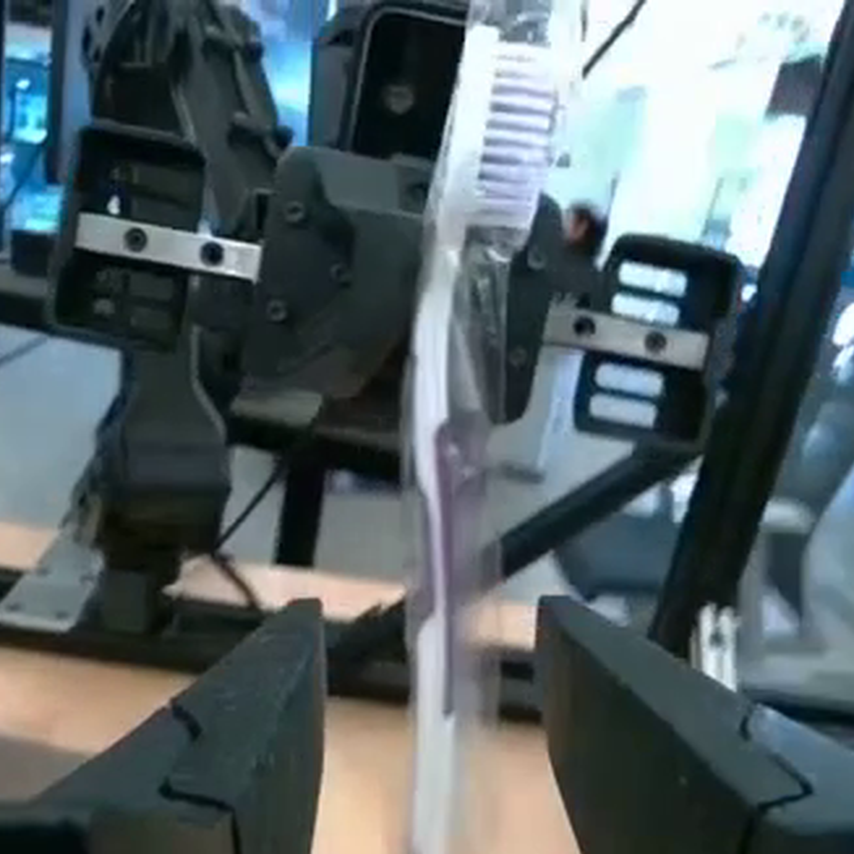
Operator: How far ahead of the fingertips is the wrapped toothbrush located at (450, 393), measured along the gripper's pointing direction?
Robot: 5.2 centimeters from the fingertips.
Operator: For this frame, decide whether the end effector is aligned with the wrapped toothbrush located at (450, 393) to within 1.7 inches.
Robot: yes
